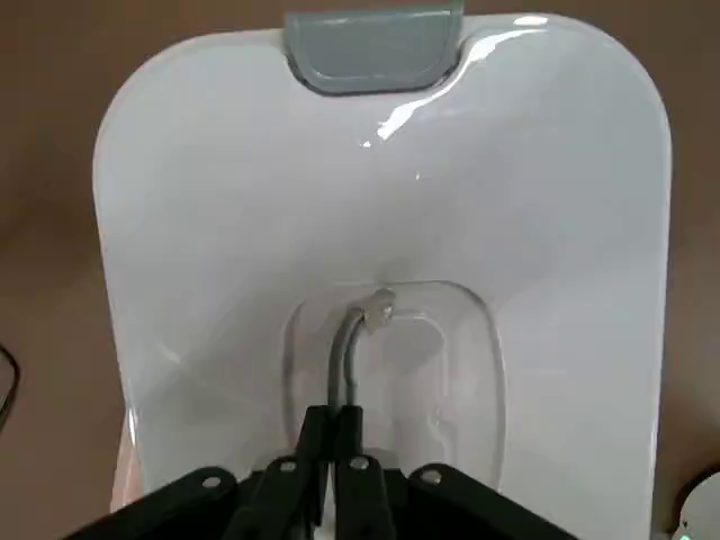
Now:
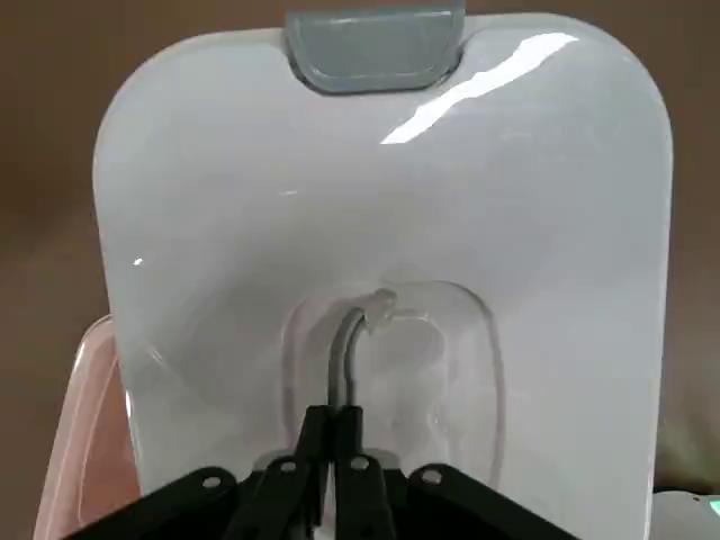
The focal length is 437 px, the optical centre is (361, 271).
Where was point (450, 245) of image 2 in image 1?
[505, 199]
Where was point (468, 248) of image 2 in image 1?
[524, 199]
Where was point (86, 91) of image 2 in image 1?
hidden
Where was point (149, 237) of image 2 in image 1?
[212, 220]
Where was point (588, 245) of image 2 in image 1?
[646, 184]
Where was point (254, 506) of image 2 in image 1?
on the gripper
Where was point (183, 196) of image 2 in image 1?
[243, 176]
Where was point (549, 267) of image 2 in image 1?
[607, 210]
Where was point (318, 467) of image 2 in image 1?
on the gripper
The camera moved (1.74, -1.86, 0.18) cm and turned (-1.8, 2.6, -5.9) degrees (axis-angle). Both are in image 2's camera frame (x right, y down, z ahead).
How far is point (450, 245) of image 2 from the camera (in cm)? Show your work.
In image 1: (505, 199)
Lens distortion: small
Corrected for the turn = (505, 199) rotated by (1.8, -2.6, 5.9) degrees = (491, 200)
Disparity in y = 200 - 245 = -45 px
Pixels from centre = 200 - 271 = -71 px
Depth = (focal length * move down - pixels from centre * move ahead) / disparity = (437 * (-1.86) - (-71) * 0.18) / (-45) = (-812.82 - (-12.78)) / (-45) = -800.04 / (-45) = 17.8 cm
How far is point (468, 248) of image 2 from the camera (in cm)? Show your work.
In image 1: (524, 199)
Lens distortion: small
Corrected for the turn = (524, 199) rotated by (1.8, -2.6, 5.9) degrees = (510, 202)
Disparity in y = 202 - 248 = -46 px
Pixels from centre = 202 - 271 = -69 px
Depth = (focal length * move down - pixels from centre * move ahead) / disparity = (437 * (-1.86) - (-69) * 0.18) / (-46) = (-812.82 - (-12.42)) / (-46) = -800.4 / (-46) = 17.4 cm
